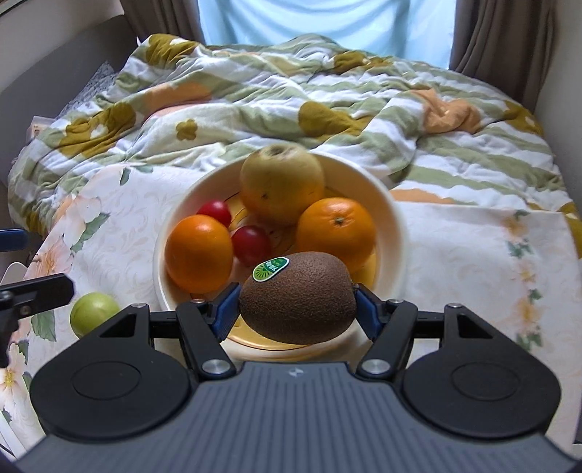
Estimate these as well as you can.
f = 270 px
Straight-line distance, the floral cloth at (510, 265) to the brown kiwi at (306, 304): 215mm.
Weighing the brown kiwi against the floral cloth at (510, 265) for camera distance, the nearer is the brown kiwi.
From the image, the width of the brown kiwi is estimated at 50mm.
